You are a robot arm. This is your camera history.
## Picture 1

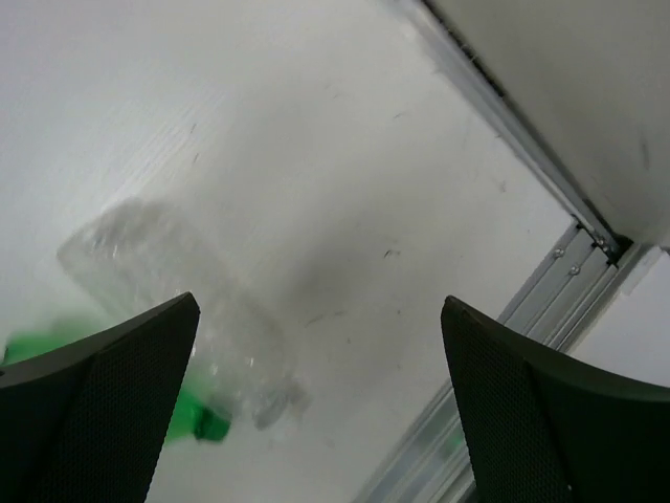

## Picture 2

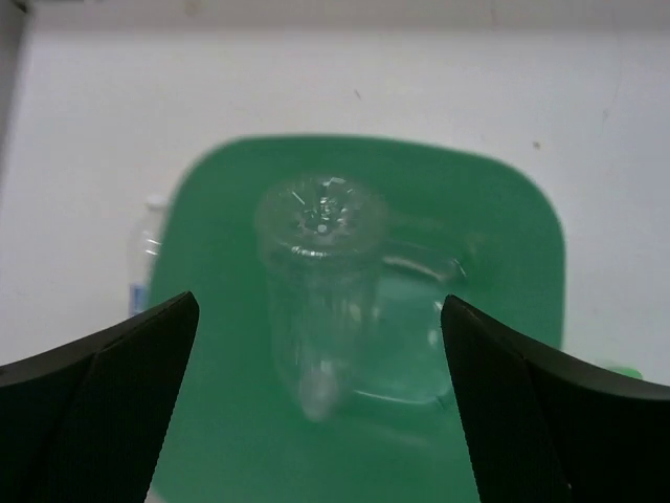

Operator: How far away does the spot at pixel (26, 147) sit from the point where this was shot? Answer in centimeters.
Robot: 56.5 centimeters
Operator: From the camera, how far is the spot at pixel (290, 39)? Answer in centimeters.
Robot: 49.0 centimeters
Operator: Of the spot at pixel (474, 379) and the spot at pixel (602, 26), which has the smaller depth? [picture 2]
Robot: the spot at pixel (474, 379)
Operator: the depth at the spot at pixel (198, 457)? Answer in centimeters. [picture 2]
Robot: 24.3 centimeters
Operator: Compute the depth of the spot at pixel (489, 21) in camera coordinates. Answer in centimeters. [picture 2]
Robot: 44.2 centimeters
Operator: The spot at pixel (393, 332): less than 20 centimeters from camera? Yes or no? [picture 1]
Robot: no
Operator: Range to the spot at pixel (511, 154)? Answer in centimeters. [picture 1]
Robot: 37.4 centimeters
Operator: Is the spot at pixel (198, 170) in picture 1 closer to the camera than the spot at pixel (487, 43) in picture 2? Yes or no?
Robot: yes
